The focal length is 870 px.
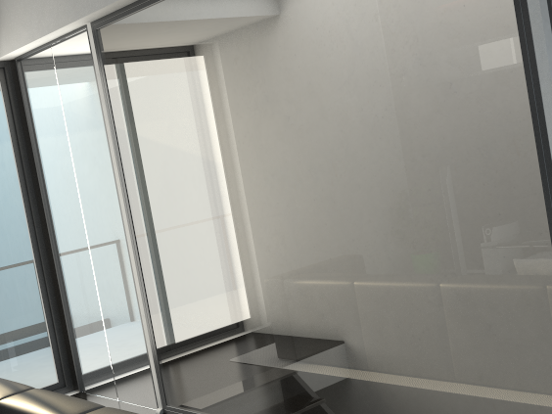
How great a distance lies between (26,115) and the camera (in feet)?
22.1

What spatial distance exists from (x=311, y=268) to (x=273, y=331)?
1.79ft

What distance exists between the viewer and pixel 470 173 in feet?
12.0

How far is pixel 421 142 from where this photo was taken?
383 centimetres

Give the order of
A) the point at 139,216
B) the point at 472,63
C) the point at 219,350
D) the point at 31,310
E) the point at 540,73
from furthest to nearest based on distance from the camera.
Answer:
the point at 31,310, the point at 139,216, the point at 219,350, the point at 472,63, the point at 540,73

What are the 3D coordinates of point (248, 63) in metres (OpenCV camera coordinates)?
(-0.15, -0.77, 4.61)

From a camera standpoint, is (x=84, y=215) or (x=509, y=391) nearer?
(x=509, y=391)

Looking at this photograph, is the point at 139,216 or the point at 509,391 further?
the point at 139,216

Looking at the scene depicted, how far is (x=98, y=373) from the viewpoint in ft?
21.7

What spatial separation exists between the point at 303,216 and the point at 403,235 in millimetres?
668

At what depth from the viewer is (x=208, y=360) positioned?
213 inches

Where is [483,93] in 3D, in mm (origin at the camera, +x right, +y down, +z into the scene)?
(838, -460, 3543)

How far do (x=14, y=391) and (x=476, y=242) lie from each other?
248cm

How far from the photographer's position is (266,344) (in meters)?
4.94

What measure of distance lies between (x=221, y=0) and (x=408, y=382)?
222 centimetres

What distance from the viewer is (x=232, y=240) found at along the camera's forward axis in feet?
16.4

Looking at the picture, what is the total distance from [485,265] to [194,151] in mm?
2069

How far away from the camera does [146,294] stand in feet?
19.2

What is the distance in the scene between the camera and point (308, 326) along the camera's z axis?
4633 mm

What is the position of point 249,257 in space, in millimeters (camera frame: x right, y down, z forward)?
(-153, 288, 4919)

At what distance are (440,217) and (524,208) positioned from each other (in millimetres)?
424

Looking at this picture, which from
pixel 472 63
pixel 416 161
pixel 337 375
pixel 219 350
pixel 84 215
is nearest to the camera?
pixel 472 63

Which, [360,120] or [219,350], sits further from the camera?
[219,350]
